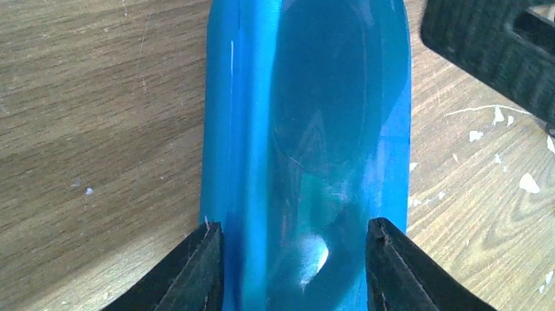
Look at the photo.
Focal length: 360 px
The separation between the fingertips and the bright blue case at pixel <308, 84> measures 0.04 m.
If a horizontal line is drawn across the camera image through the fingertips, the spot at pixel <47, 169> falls above it.
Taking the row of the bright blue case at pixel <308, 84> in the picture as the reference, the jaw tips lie below it.
